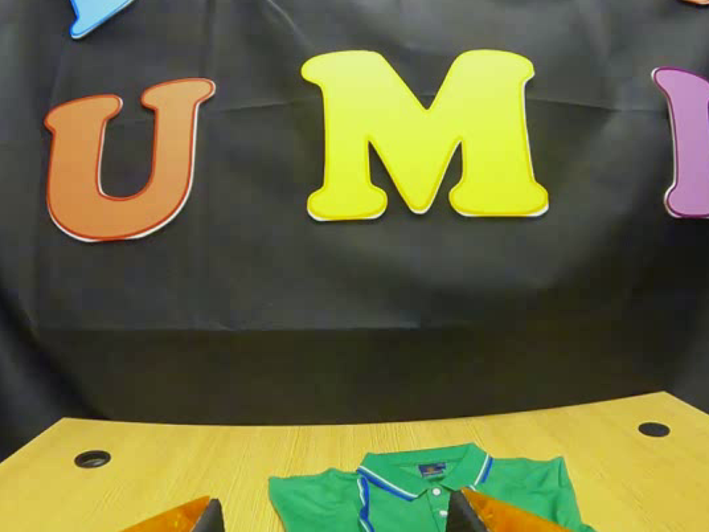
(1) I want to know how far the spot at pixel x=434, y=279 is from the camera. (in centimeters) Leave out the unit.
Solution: 57.4
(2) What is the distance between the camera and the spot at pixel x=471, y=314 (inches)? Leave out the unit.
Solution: 22.7
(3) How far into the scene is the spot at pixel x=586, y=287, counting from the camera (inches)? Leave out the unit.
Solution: 22.2
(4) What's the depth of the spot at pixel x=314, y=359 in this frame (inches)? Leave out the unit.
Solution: 23.1
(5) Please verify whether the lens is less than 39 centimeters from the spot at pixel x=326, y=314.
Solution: no
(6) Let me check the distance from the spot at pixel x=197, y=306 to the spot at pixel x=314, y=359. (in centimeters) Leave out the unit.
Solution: 19.1
